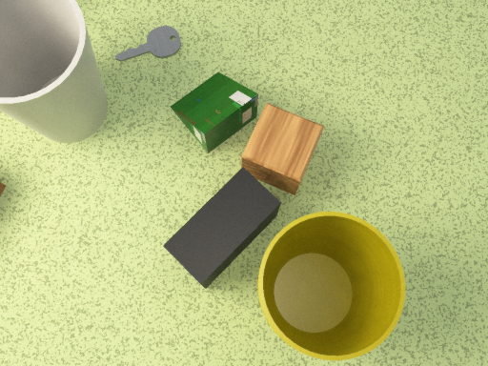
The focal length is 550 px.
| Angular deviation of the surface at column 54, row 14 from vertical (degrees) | 7 deg |
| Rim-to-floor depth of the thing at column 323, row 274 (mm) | 75 millimetres |
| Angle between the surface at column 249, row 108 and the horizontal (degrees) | 90 deg |
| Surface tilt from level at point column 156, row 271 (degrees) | 0 deg |
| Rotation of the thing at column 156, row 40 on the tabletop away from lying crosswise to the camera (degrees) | 20 deg |
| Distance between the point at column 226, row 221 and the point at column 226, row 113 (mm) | 68 millimetres |
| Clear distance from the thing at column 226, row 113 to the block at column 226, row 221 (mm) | 31 millimetres |
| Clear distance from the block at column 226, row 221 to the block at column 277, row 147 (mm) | 7 millimetres |
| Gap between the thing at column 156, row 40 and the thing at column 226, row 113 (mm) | 29 millimetres |
